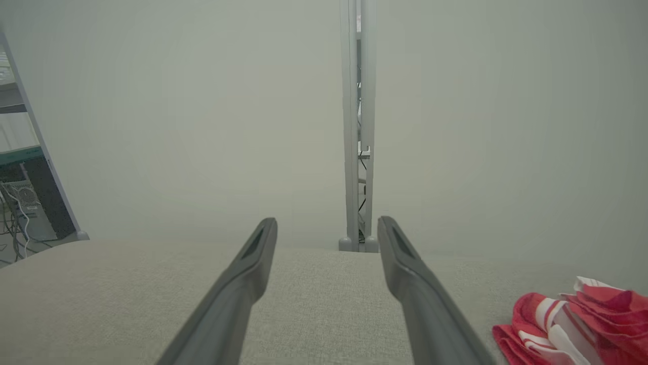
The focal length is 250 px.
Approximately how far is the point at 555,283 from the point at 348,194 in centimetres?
45.1

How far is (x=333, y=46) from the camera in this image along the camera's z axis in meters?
0.56

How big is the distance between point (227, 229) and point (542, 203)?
33.47 inches

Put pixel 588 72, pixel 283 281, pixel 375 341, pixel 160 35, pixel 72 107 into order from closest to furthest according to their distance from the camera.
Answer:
pixel 375 341, pixel 283 281, pixel 588 72, pixel 160 35, pixel 72 107

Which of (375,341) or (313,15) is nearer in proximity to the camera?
(375,341)

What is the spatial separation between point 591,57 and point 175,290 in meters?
0.85

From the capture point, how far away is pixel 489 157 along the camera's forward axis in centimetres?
57.7

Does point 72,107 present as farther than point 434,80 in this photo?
Yes

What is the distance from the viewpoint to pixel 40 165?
1.11 m

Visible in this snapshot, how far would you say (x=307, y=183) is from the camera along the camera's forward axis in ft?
2.24

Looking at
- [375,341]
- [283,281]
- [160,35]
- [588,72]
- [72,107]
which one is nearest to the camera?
[375,341]

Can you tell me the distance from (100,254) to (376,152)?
62.1 cm

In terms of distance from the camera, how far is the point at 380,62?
55.7cm

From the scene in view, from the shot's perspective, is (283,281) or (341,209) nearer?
(283,281)

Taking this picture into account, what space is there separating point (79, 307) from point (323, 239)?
0.53 meters

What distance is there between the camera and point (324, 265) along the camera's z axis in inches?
15.21

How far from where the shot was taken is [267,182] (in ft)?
2.30

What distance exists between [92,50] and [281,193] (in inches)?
25.04

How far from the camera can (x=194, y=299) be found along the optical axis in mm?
316

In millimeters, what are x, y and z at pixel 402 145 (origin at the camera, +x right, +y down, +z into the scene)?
(194, -141, 611)

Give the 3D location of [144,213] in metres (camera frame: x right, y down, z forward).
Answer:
(-0.578, 0.032, 0.800)

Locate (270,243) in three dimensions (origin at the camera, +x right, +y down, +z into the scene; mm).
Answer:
(-20, 15, 94)

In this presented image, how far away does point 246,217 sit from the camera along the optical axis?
0.75 metres
